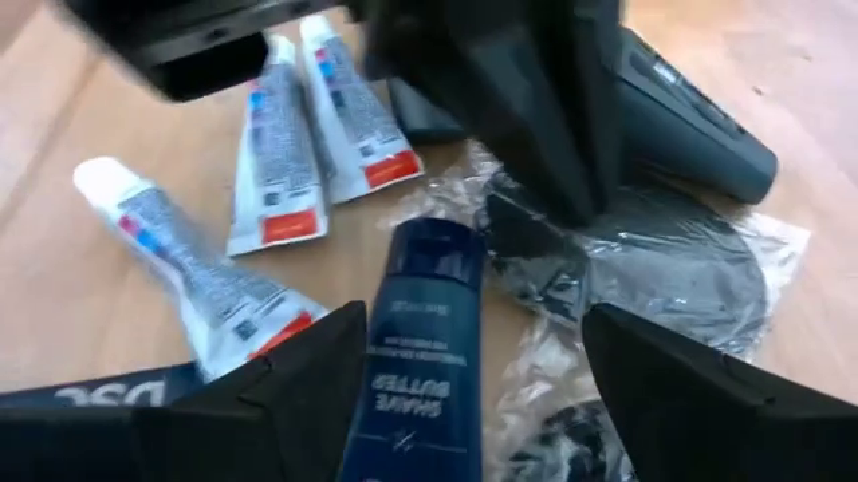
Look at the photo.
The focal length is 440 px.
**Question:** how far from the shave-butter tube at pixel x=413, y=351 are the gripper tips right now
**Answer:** 1.7 centimeters

